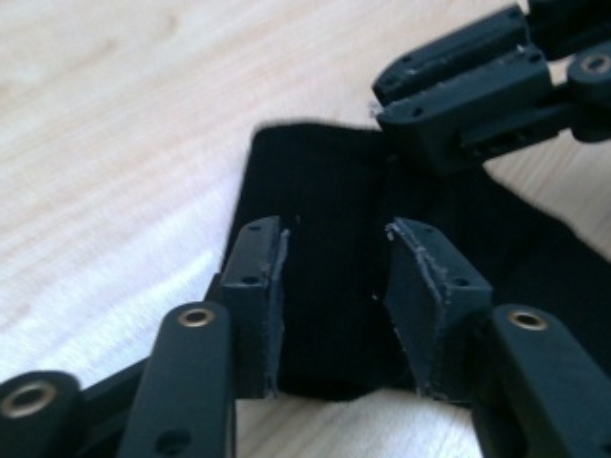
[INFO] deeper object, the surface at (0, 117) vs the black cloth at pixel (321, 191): the surface at (0, 117)
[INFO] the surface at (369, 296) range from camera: 105 millimeters
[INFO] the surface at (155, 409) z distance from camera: 49 millimeters
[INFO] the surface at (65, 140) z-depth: 155 millimeters
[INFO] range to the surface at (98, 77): 175 millimeters
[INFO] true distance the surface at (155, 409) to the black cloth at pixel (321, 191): 89 millimeters
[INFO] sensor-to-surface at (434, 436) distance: 118 millimeters
